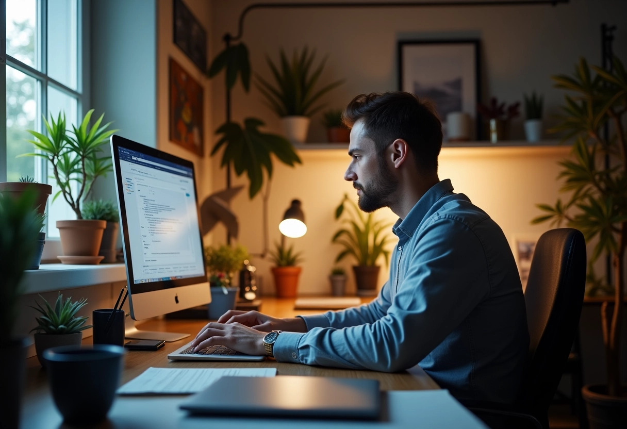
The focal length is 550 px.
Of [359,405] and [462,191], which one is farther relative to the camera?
[462,191]

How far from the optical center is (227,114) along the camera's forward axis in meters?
3.06

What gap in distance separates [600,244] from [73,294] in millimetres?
2369

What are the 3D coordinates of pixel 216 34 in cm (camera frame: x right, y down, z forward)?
(-57, -105, 321)

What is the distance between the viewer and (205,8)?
305cm

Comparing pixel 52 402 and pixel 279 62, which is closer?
pixel 52 402

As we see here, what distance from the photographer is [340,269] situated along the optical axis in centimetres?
305

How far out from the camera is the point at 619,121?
2637 mm

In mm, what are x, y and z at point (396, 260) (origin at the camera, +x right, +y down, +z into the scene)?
(233, 129, 1542)

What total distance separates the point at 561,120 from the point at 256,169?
1749mm

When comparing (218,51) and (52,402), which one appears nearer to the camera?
(52,402)

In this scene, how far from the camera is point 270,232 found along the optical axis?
3176 millimetres

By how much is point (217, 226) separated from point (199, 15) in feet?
3.76

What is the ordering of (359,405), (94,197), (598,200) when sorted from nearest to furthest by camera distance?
1. (359,405)
2. (94,197)
3. (598,200)

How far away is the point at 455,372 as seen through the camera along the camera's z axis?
1.20 metres

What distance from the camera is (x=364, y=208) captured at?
160cm

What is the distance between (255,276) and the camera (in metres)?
2.76

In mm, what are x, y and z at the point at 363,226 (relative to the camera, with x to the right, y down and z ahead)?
(283, 66, 3137)

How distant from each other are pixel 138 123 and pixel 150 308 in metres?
1.02

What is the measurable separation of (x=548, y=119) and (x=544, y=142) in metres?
0.29

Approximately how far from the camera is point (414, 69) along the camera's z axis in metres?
3.14

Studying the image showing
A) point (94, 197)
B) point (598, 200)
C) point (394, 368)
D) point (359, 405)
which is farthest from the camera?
point (598, 200)

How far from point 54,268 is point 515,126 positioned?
101 inches
